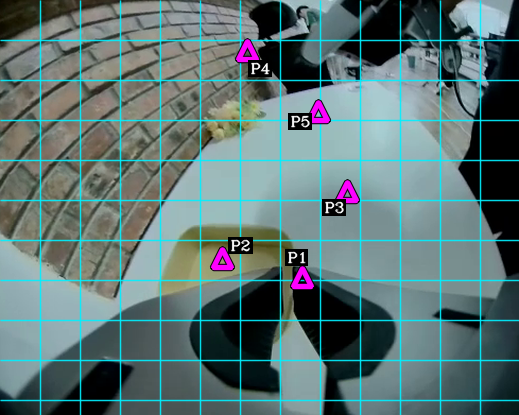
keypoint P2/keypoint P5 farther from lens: keypoint P5
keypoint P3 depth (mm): 207
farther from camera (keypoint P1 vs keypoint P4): keypoint P4
